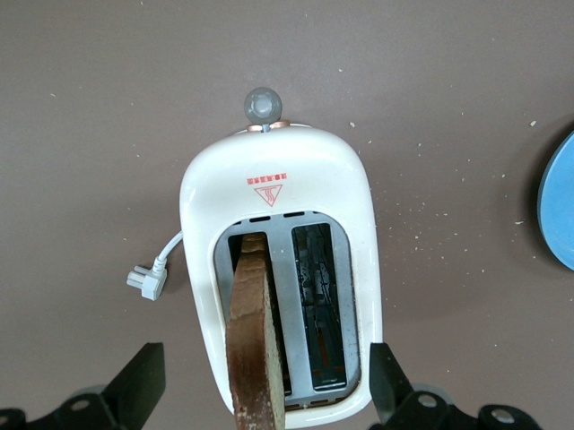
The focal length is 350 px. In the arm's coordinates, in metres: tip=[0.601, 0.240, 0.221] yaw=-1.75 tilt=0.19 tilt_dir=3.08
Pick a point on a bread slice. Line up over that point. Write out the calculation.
Bread slice: at (256, 336)
Where the gripper would land: (269, 328)
Error right in the image ≈ -0.006 m
Error up in the image ≈ 0.000 m
Image right, in the arm's axes = (cos(yaw), sin(yaw)) = (cos(-1.75), sin(-1.75)) = (-0.178, -0.984)
Image up, in the arm's axes = (-sin(yaw), cos(yaw)) = (0.984, -0.178)
Move = error right × image right + error up × image up = -0.006 × (-0.178, -0.984) + 0.000 × (0.984, -0.178) = (0.001, 0.006) m
Goal = tip + move = (0.601, 0.240) + (0.001, 0.006) = (0.602, 0.246) m
Length of the move = √(0.001² + 0.006²) = 0.006 m
Already lined up (within 0.02 m)? 0.006 < 0.02, so yes
